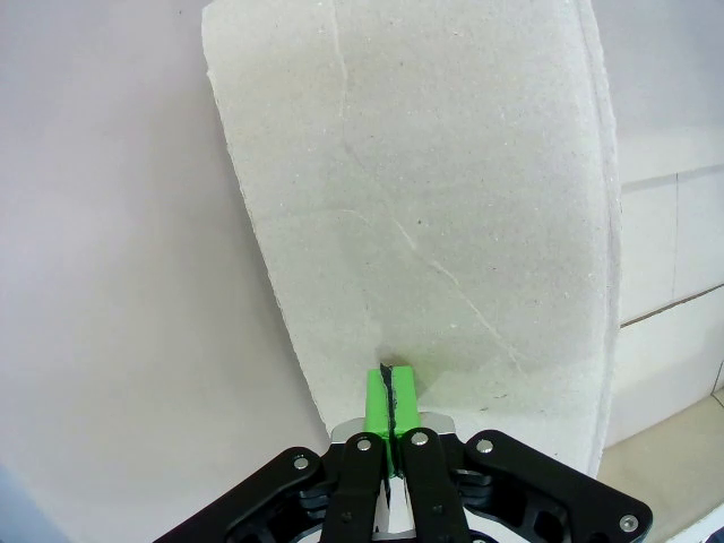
i need the depth for pixel (568, 396)
I need it in cm. Return JSON.
=> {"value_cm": 14.4}
Estimate the camera's range to pixel (131, 319). I need it in cm. Return JSON.
=> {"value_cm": 20.9}
Figure out the depth difference between pixel (303, 240) and the closer pixel (356, 464)
I need it in cm. Return JSON.
=> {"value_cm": 4.9}
Would you say pixel (699, 121) or pixel (430, 377) is farther from the camera? Return JSON.
=> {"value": "pixel (699, 121)"}
What is the distance between the camera and pixel (113, 306)? I need it in cm. Return JSON.
=> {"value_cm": 20.5}
